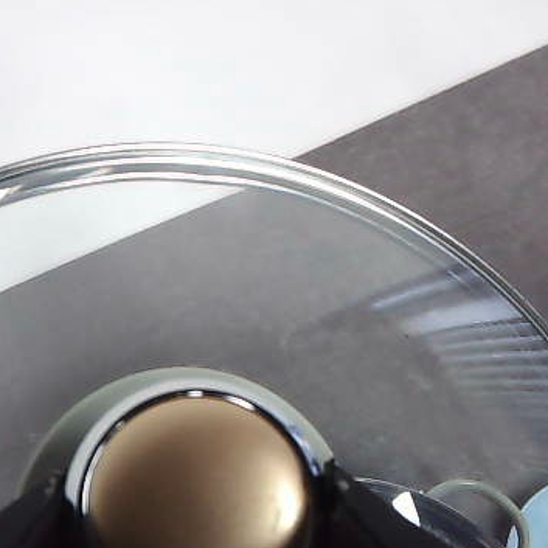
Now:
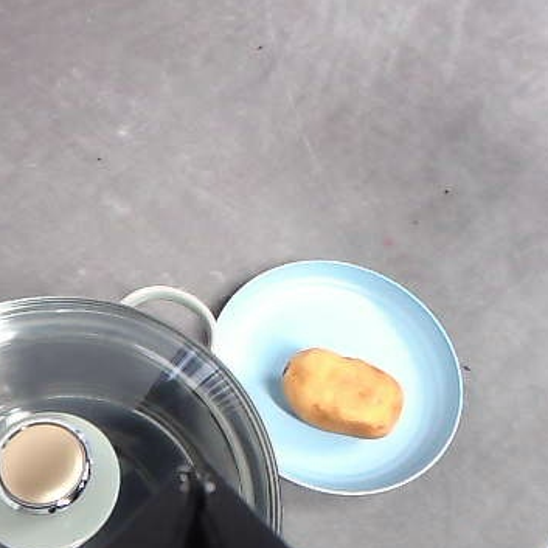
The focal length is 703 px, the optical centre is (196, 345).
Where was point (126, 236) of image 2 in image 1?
[429, 410]
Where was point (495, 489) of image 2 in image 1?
out of view
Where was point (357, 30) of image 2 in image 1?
out of view
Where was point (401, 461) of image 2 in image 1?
out of view
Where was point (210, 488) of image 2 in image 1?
on the gripper
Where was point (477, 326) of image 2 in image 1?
out of view
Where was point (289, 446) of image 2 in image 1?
out of view
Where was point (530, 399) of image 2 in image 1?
out of view
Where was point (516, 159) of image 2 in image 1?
out of view
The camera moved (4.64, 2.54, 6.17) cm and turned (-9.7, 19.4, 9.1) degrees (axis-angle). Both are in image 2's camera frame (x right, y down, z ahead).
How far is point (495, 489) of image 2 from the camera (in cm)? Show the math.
Same point in image 1: out of view, so can't triangulate
Estimated depth: about 54.4 cm
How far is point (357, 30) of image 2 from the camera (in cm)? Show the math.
Same point in image 1: out of view, so can't triangulate
Estimated depth: about 76.6 cm
